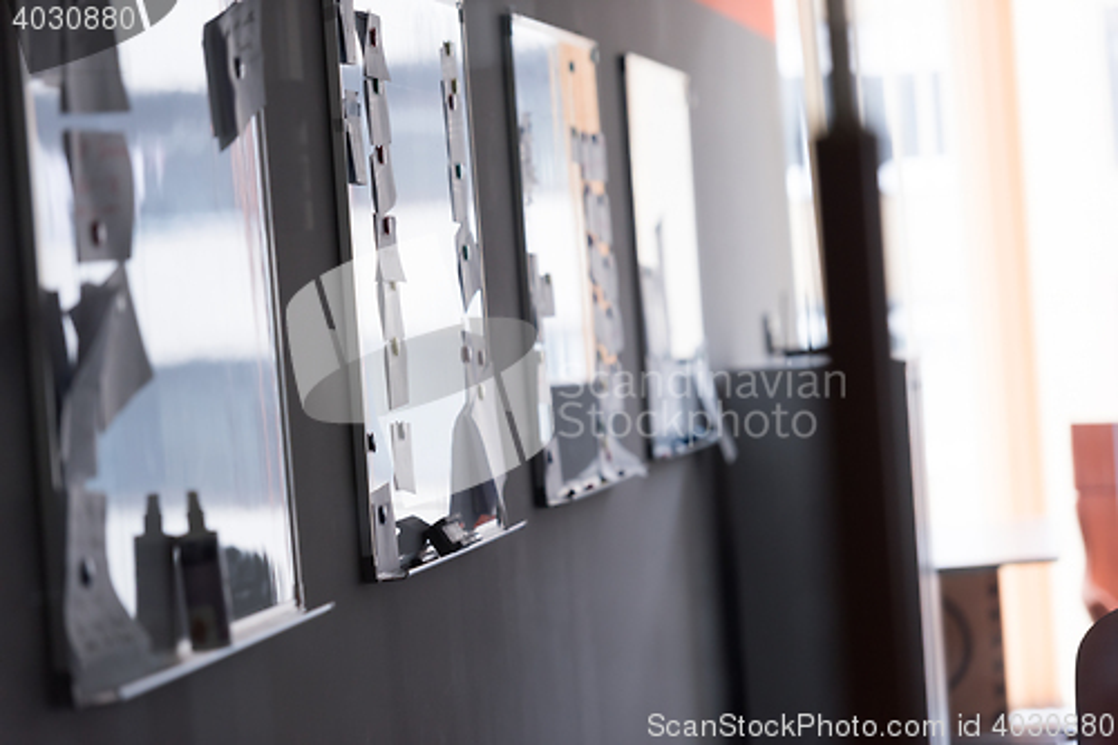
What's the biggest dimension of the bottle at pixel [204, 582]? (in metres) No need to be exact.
It comes to about 0.2 m.
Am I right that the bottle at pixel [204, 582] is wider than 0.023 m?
yes
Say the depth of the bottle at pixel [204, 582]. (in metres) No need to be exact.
The camera is 2.0 m from the bottle at pixel [204, 582].
